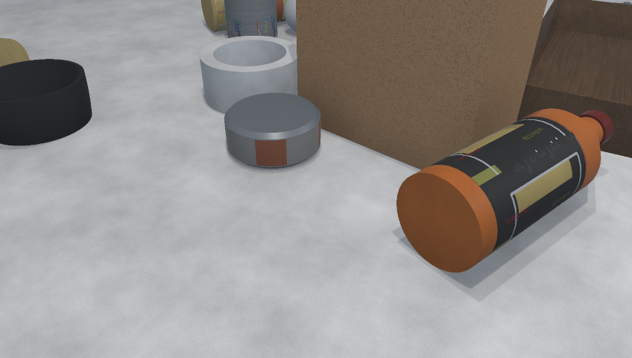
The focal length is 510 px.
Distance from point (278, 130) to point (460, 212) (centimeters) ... 17.5 centimeters
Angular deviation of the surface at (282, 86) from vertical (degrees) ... 0°
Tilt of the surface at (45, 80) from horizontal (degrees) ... 86°
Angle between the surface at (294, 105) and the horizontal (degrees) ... 0°
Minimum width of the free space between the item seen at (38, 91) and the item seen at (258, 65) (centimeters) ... 11.1 centimeters
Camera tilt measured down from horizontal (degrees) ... 35°
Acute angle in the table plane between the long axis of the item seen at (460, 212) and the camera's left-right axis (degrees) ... 39°
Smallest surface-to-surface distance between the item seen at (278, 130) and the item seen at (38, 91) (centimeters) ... 14.6 centimeters
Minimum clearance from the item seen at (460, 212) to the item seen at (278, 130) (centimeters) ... 11.4 centimeters
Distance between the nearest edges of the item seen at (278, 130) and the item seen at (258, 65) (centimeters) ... 1.9 centimeters
